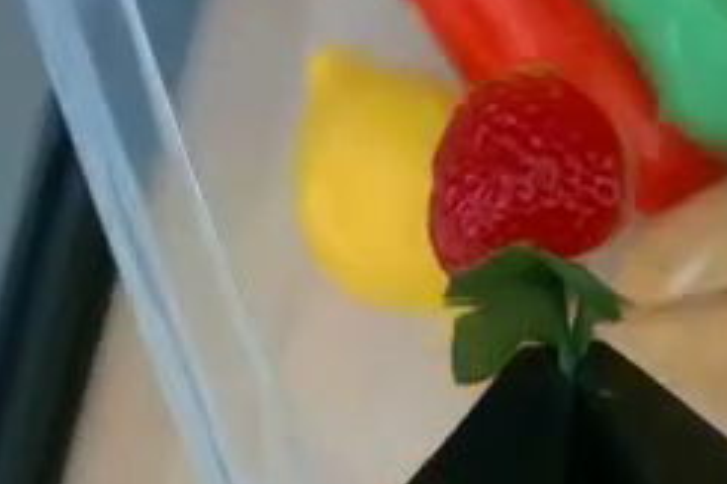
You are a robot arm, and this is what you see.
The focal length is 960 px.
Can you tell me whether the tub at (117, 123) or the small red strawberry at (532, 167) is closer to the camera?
small red strawberry
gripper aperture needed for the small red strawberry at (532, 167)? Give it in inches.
0.9
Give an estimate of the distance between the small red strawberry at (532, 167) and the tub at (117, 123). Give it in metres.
0.170
